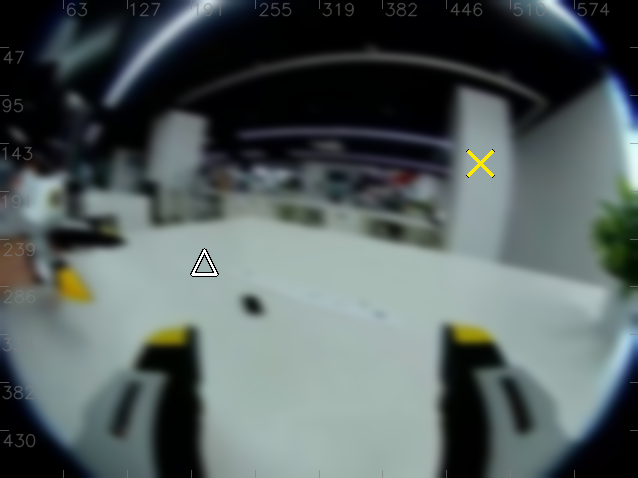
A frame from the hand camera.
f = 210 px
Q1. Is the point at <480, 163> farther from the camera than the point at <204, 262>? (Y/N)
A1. Y

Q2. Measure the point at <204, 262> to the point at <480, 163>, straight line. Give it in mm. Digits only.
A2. 2594

